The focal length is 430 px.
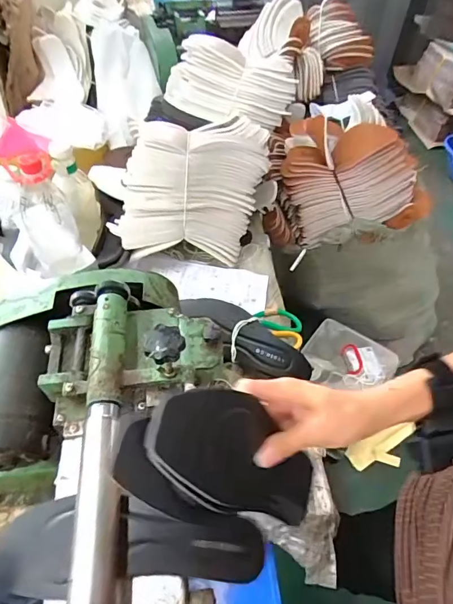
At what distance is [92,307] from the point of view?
0.502 m

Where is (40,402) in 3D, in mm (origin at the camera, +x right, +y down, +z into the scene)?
(-218, 118, 504)

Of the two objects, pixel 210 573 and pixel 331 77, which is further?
pixel 331 77

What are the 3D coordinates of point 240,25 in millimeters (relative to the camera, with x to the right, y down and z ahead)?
(41, -780, 1211)

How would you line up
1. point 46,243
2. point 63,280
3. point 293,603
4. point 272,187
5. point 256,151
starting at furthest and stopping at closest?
1. point 293,603
2. point 272,187
3. point 256,151
4. point 46,243
5. point 63,280

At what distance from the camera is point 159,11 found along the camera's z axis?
112.8 centimetres

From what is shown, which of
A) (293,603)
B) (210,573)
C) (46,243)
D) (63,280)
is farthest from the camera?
(293,603)

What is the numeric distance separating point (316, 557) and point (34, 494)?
411 mm

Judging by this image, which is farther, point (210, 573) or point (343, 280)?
point (343, 280)

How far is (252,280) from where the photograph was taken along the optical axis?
87.2 centimetres

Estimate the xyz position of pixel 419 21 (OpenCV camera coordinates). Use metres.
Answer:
(0.984, -1.426, 2.188)

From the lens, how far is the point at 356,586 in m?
0.877

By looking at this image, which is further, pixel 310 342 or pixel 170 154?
pixel 310 342

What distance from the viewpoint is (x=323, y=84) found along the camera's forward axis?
1057 mm

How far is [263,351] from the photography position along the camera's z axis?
67.7 centimetres

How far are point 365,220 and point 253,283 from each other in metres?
0.303

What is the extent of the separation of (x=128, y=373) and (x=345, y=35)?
1.030 m

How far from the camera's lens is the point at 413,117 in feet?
7.477

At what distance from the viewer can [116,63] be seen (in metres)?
1.054

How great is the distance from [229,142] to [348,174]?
26.4 cm

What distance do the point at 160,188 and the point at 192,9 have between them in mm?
628

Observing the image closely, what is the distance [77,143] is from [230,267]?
493mm

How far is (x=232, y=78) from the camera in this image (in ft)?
2.873
